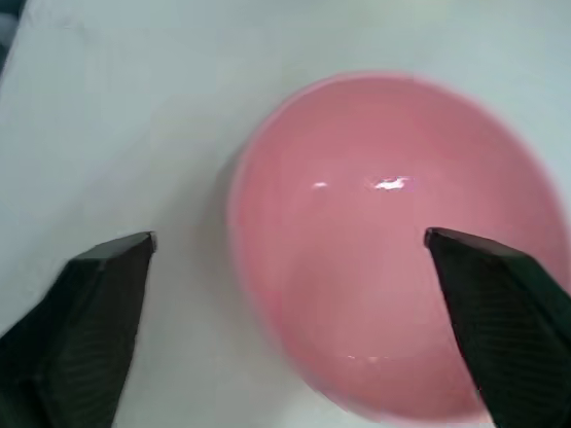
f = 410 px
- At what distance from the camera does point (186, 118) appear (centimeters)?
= 21.6
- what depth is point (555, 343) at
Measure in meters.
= 0.062
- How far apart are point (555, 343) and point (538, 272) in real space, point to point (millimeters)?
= 15
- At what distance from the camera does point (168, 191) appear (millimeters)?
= 202
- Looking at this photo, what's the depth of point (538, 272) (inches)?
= 2.9
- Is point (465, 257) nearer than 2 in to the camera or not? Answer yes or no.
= no
